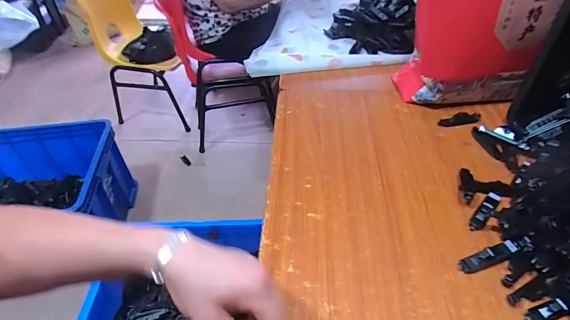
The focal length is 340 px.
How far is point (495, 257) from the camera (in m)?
0.428
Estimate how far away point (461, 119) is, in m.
0.640
